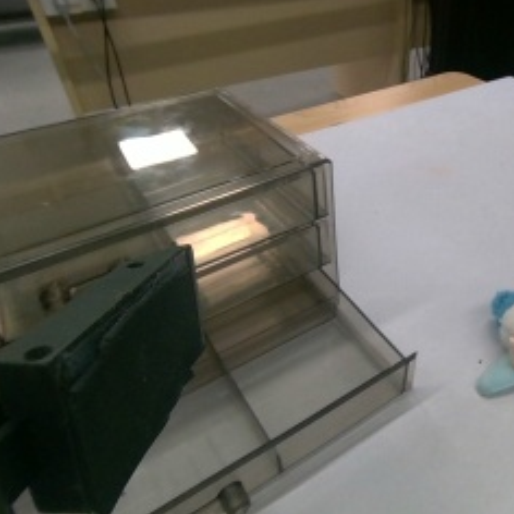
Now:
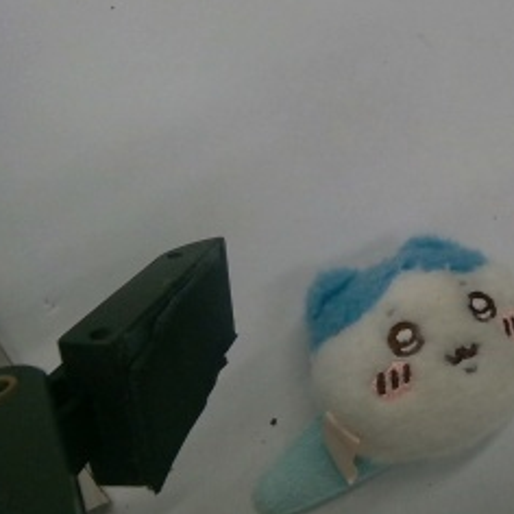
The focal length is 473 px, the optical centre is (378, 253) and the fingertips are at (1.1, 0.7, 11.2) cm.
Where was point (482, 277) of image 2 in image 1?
out of view
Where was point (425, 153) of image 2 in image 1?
out of view
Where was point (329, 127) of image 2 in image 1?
[482, 252]
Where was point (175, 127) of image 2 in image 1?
[411, 253]
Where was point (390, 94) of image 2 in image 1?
[510, 240]
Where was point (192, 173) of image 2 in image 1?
[422, 269]
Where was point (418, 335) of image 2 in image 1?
out of view
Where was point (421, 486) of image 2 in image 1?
out of view
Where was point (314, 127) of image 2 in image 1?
[475, 252]
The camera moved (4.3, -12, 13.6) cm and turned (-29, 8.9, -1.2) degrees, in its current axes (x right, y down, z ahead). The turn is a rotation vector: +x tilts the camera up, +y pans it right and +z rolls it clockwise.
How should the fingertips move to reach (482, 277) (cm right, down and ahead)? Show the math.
Match in image 1: out of view, so can't triangulate
Depth ≈ 12.0 cm
Right of the camera = (x - centre x) * depth / focal length = (482 - 378) * 12.0 / 473 = 2.6 cm
Down from the camera = (y - centre y) * depth / focal length = (277 - 253) * 12.0 / 473 = 0.6 cm
Offset = (right, down, depth) - fingertips = (2.6, 0.6, 12.0) - (1.1, 0.7, 11.2) = (1.5, -0.1, 0.8) cm
Between the fingers? maybe
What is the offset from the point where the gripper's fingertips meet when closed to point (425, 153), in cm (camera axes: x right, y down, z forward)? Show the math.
Match in image 1: out of view, so can't triangulate
Depth ≈ 16.7 cm
Right of the camera = (x - centre x) * depth / focal length = (425 - 378) * 16.7 / 473 = 1.7 cm
Down from the camera = (y - centre y) * depth / focal length = (153 - 253) * 16.7 / 473 = -3.5 cm
Offset = (right, down, depth) - fingertips = (1.7, -3.5, 16.7) - (1.1, 0.7, 11.2) = (0.6, -4.2, 5.5) cm
Between the fingers? no
